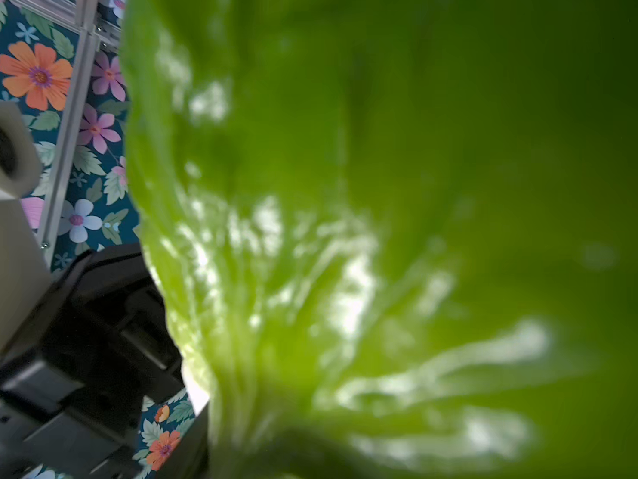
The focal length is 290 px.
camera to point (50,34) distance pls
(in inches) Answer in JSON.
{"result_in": 21.2}
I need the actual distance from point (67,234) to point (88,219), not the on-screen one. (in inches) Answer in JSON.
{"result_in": 1.9}
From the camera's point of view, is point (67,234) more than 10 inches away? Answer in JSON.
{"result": true}
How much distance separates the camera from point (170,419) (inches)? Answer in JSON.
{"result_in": 30.1}
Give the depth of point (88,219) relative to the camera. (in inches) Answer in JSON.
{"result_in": 24.0}
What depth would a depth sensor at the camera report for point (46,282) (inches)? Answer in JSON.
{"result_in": 4.6}
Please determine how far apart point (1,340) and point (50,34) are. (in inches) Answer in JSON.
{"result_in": 29.5}
